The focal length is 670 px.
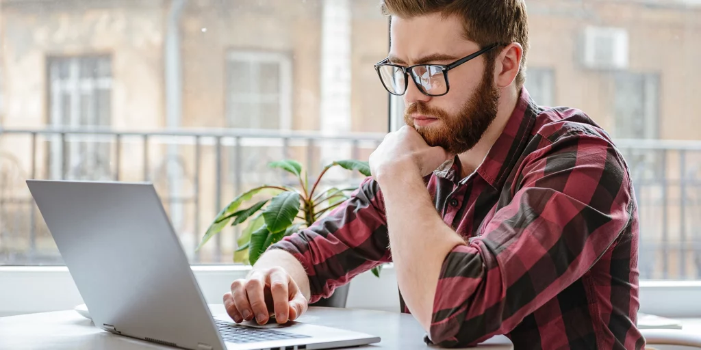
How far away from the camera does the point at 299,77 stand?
4980 mm

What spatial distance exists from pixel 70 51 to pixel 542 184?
429 cm

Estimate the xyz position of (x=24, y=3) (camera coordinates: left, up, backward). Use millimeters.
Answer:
(1819, 956, -3711)

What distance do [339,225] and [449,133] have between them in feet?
1.09

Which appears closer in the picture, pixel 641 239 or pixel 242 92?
pixel 641 239

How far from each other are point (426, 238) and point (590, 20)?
3326 millimetres

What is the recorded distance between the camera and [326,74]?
16.4 ft

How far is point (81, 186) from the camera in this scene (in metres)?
0.81

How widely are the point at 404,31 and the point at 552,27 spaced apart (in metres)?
3.11

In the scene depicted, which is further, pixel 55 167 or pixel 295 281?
pixel 55 167

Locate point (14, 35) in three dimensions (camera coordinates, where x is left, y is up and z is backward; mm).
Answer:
(2049, 852, -4051)

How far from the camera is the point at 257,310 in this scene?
1.04m

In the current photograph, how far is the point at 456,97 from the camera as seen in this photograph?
121 centimetres

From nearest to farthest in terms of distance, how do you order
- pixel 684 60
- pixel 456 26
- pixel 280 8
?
pixel 456 26, pixel 684 60, pixel 280 8

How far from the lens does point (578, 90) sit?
15.2 ft

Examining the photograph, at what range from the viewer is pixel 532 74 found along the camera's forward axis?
15.2 ft

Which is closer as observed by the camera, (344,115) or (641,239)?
(641,239)

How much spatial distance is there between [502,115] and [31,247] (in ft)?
8.54

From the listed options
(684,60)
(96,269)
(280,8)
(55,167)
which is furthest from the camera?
(280,8)

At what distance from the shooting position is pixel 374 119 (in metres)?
4.29

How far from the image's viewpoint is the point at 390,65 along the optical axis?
1.30 m

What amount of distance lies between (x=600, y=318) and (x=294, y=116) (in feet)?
13.5

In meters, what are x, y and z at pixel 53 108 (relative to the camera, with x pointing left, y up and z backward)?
(2.06, 0.46, -4.63)
